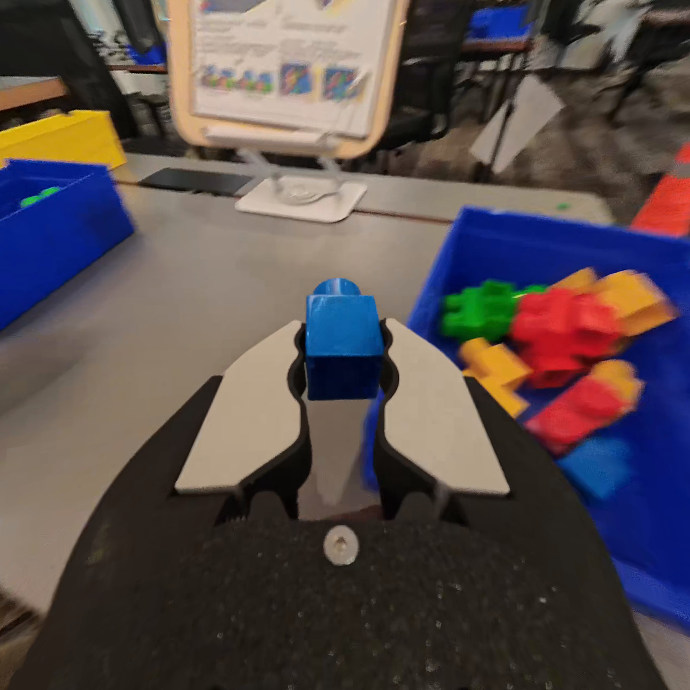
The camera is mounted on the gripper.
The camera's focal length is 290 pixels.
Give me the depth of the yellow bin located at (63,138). 60.7 centimeters
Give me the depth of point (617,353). 30.1 centimeters
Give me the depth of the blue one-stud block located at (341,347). 11.9 centimeters
